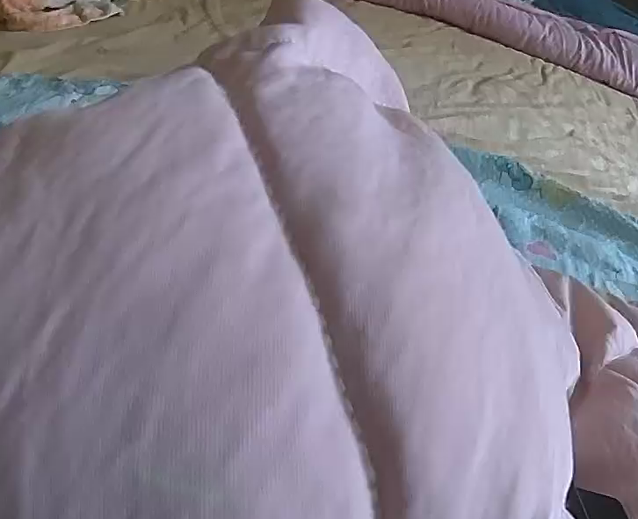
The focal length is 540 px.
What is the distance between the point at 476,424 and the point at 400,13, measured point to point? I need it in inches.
Roughly 43.5 in

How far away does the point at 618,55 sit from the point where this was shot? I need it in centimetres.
Roughly 98.5 cm

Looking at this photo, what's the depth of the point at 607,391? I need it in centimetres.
Roughly 12.6 cm

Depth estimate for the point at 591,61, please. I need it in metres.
Roughly 0.986 m

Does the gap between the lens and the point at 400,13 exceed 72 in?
No

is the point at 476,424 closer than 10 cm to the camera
Yes

